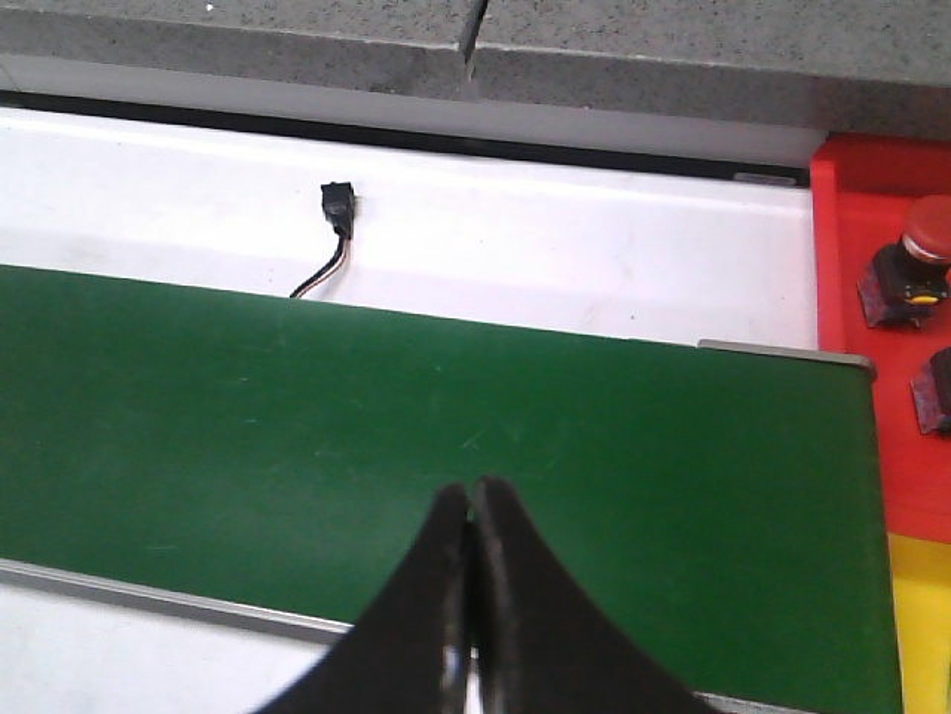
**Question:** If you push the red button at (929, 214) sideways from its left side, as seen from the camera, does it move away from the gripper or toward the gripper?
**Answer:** away from the gripper

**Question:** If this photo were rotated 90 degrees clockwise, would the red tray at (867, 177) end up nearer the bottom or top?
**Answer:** bottom

